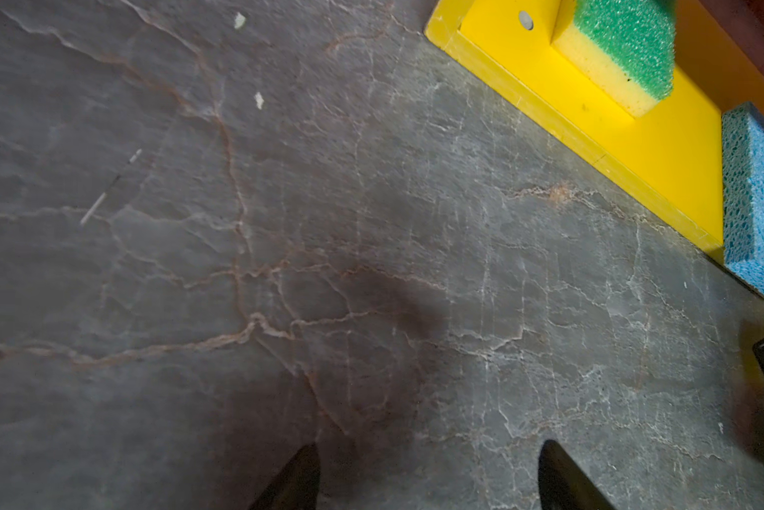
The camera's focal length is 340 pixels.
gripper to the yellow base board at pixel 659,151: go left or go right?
To bring the tool in line with the yellow base board at pixel 659,151, nudge it right.
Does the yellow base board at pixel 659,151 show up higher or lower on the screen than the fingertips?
The yellow base board at pixel 659,151 is higher in the picture.
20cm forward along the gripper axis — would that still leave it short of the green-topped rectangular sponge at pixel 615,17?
No.
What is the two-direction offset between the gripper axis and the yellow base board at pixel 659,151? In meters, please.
To line the gripper up with the yellow base board at pixel 659,151 in its own frame, it should move 0.14m to the right and 0.05m up.
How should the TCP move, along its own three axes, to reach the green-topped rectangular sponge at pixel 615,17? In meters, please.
The fingertips will meet the green-topped rectangular sponge at pixel 615,17 after a gripper-frame move of 0.10m to the right, 0.12m up and 0.15m forward.
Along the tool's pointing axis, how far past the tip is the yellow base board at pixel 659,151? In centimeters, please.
The remaining forward travel before the fingers are even with the yellow base board at pixel 659,151 is 15cm.
